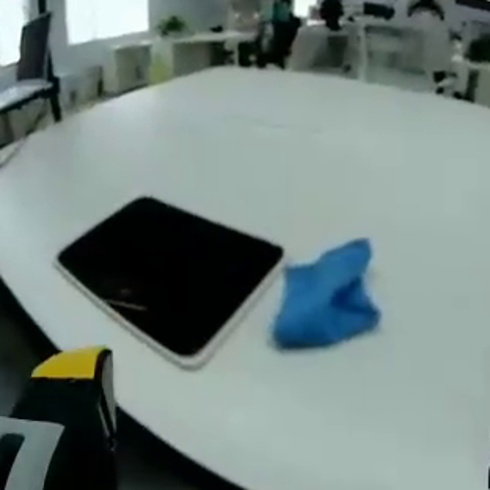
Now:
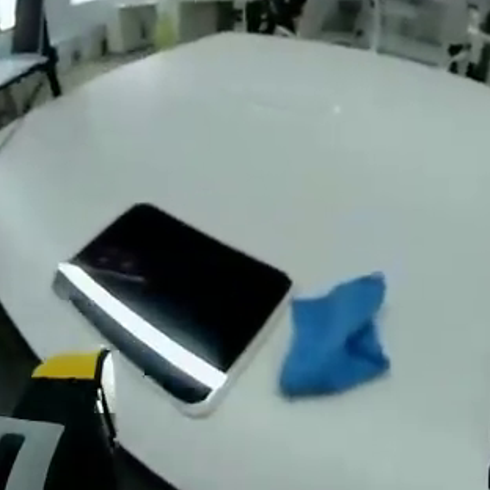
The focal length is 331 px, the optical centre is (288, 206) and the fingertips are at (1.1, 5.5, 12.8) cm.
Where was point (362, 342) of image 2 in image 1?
[351, 297]
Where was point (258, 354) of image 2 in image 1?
[251, 311]
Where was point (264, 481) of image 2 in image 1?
[259, 432]
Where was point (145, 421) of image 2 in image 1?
[139, 376]
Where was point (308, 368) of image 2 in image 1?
[301, 322]
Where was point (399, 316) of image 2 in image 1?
[388, 281]
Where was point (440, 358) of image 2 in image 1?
[432, 315]
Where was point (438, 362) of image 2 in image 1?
[431, 318]
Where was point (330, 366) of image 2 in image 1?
[322, 320]
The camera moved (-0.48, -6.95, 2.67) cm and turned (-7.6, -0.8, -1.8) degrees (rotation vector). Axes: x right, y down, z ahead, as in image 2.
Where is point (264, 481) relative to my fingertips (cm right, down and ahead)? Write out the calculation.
Match in image 1: (259, 432)
Lens distortion: too large to triangulate
Depth by eye: about 17.6 cm
Right of the camera: about -1.7 cm
Down from the camera: about 19.7 cm
Offset = (right, down, depth) - fingertips = (-1.7, 19.7, 17.6) - (1.1, 5.5, 12.8) = (-2.8, 14.2, 4.8) cm
Would closing now pinch that exact spot? no
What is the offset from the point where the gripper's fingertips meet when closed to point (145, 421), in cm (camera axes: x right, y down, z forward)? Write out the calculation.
Match in image 1: (139, 376)
Lens distortion: too large to triangulate
Depth by eye: about 20.3 cm
Right of the camera: about -11.3 cm
Down from the camera: about 17.0 cm
Offset = (right, down, depth) - fingertips = (-11.3, 17.0, 20.3) - (1.1, 5.5, 12.8) = (-12.4, 11.5, 7.5) cm
Would closing now pinch that exact spot? no
